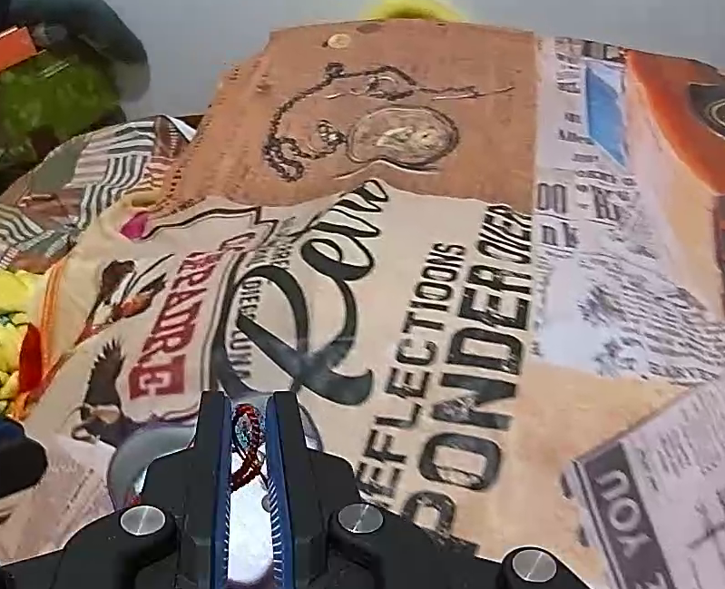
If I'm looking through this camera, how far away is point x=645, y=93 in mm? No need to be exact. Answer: 608 mm.
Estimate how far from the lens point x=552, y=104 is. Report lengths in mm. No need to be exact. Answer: 618 mm.
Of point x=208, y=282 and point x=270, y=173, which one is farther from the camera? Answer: Point x=270, y=173.
